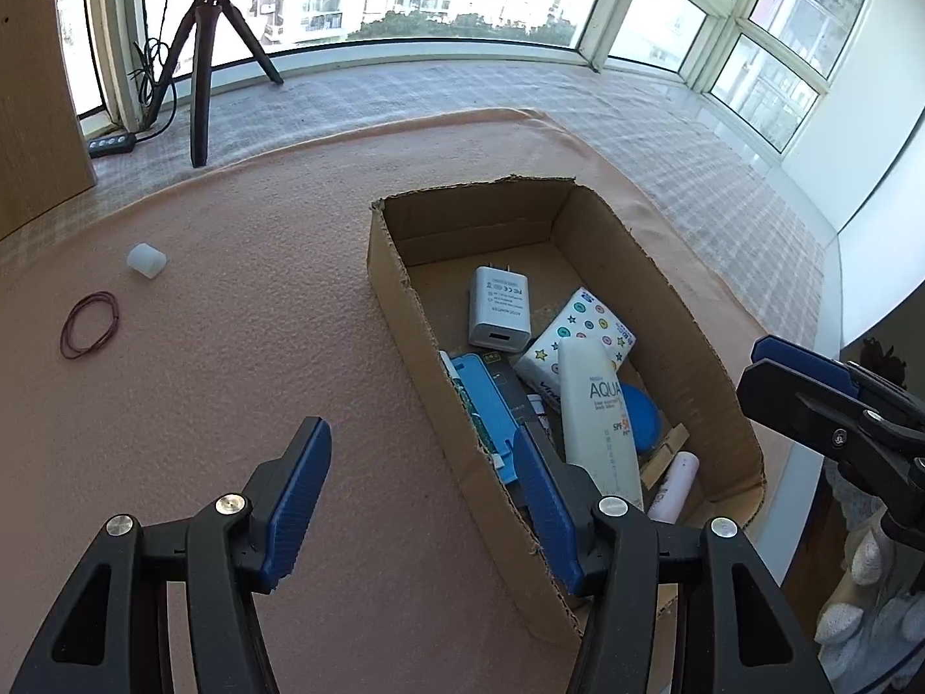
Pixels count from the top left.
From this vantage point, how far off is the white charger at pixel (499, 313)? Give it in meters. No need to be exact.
roughly 0.23 meters
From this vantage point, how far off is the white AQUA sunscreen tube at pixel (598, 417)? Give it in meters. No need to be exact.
roughly 0.18 meters
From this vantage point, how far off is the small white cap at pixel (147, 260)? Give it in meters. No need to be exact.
roughly 0.23 meters
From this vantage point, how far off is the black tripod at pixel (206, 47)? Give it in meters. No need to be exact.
roughly 0.26 meters
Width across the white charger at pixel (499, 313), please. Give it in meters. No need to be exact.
roughly 0.04 meters
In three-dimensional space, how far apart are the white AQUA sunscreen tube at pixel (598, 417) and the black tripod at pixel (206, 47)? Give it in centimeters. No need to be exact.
roughly 42 centimeters
